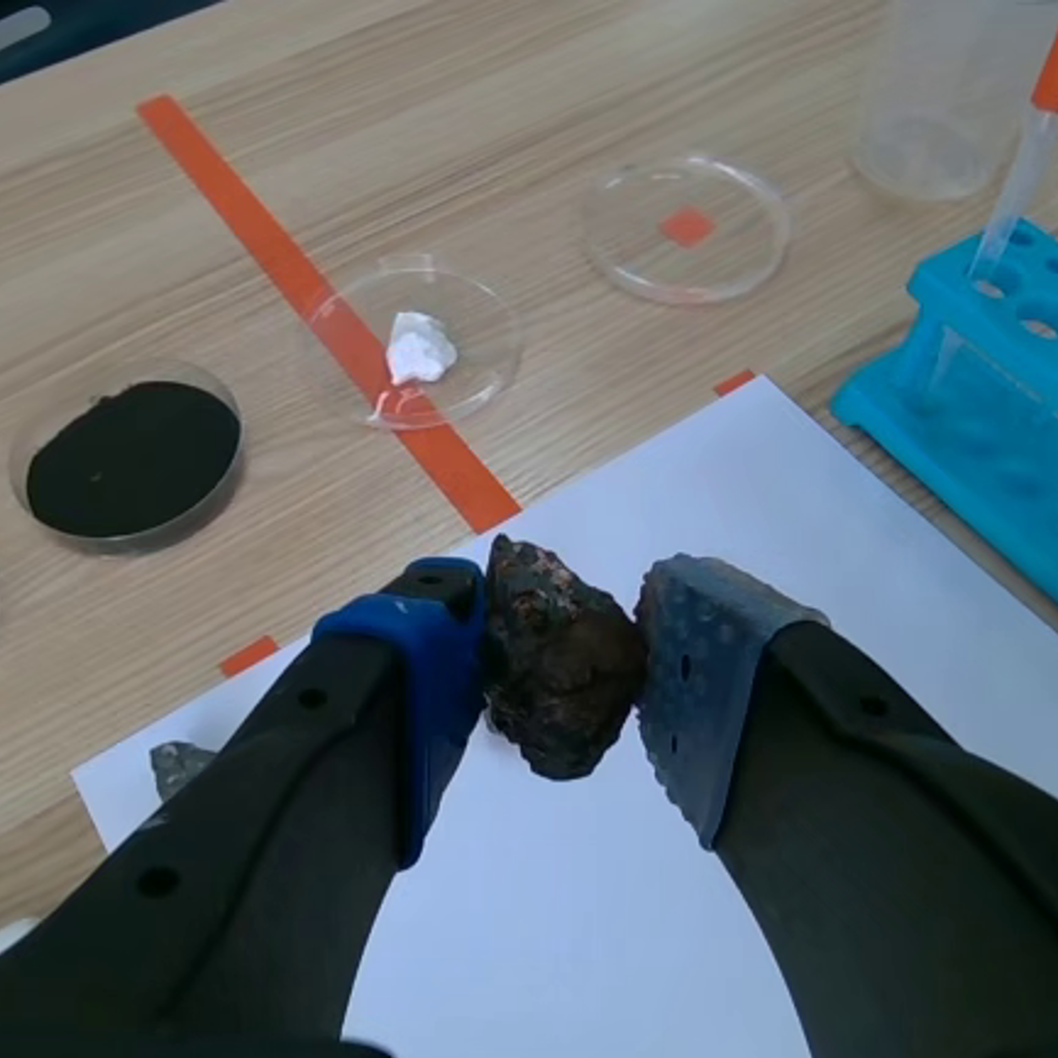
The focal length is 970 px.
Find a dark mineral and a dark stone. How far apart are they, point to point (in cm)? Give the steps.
Dark mineral: pixel (563, 648), depth ≈ 12.9 cm
Dark stone: pixel (167, 768), depth ≈ 28.3 cm
Difference across the image ≈ 11.2 cm
Depth difference = 28.3 − 12.9 = 15.4 cm
Total distance = √(difference across the image² + depth difference²) = √(11.2² + 15.4²) = 19.0 cm
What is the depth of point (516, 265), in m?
0.419
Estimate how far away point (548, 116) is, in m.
0.472
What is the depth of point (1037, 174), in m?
0.268
